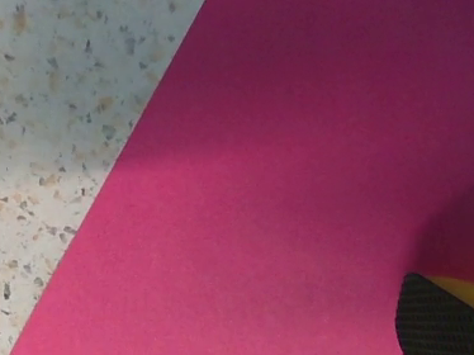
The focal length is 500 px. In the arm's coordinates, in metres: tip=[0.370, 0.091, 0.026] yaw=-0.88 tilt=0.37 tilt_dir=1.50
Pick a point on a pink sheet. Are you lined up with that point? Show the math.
Pink sheet: at (360, 121)
Where the gripper would land: (204, 257)
Offset right in the image ≈ 0.031 m
Offset up in the image ≈ 0.033 m
Image right, in the arm's axes = (cos(yaw), sin(yaw)) = (cos(-0.88), sin(-0.88)) = (0.637, -0.771)
Image up, in the arm's axes = (-sin(yaw), cos(yaw)) = (0.771, 0.637)
Move = offset right × image right + offset up × image up = 0.031 × (0.637, -0.771) + 0.033 × (0.771, 0.637) = (0.045, -0.003) m
Target = tip + move = (0.370, 0.091) + (0.045, -0.003) = (0.415, 0.088) m
Length of the move = √(0.045² + (-0.003)²) = 0.045 m
Lined up (within 0.02 m)? 0.045 ≥ 0.02, so no
